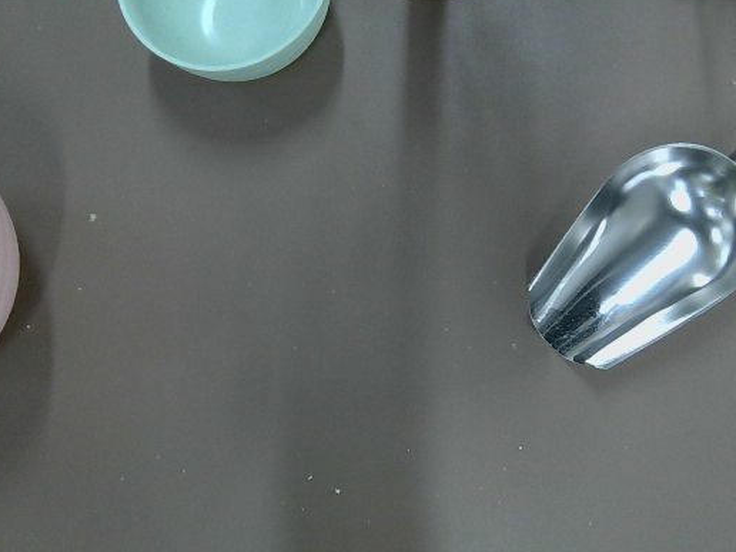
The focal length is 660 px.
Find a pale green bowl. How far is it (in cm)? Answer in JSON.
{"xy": [228, 19], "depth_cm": 44.6}
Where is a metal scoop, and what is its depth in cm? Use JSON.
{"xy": [669, 237], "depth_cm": 39.9}
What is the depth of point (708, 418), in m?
0.406
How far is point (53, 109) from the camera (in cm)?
45.6
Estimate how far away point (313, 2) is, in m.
0.432
